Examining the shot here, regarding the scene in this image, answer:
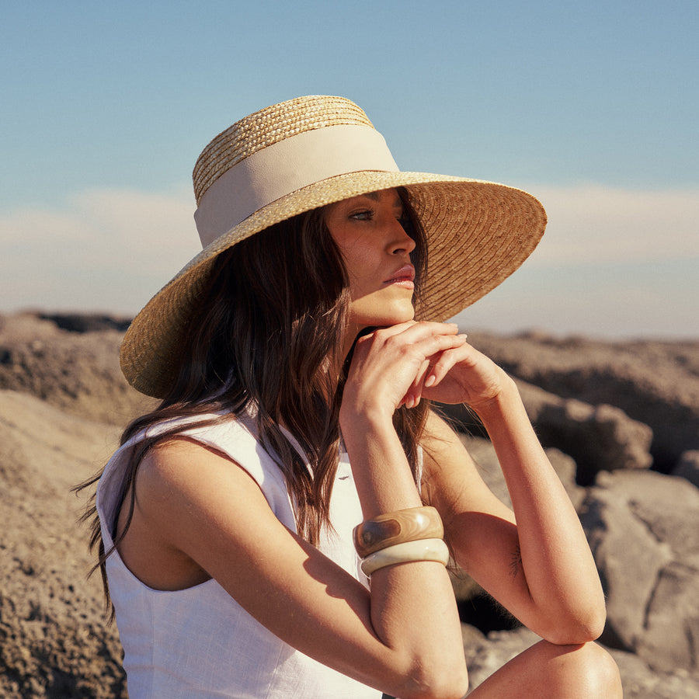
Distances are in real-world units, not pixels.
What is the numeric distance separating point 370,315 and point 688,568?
2930mm

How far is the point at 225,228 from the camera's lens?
6.71 feet

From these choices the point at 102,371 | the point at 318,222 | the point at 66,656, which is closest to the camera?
the point at 318,222

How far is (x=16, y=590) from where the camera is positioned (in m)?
2.63

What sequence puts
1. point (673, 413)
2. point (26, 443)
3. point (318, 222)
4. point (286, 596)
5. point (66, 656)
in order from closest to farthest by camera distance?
point (286, 596), point (318, 222), point (66, 656), point (26, 443), point (673, 413)

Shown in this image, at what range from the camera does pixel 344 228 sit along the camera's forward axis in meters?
1.96

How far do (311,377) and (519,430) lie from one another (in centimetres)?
59

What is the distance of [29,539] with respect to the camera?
2.80m

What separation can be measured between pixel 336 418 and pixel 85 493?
1799 millimetres

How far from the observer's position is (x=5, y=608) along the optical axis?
2592mm

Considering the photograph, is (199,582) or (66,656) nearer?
(199,582)

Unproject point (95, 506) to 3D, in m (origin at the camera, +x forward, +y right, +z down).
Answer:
(2.06, -0.71, 0.44)

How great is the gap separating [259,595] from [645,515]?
3.48m

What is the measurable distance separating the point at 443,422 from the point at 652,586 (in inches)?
81.6

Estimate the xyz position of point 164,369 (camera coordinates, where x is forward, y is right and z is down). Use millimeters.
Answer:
(2332, -585, 63)

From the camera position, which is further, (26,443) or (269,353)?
(26,443)

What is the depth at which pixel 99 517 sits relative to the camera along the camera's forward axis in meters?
1.91

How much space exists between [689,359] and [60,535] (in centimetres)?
678

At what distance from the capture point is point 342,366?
2137mm

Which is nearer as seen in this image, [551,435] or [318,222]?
[318,222]

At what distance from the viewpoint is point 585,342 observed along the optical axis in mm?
8391

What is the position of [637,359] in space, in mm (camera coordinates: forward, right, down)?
(7289, 2843, 96)

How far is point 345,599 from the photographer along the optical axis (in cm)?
151
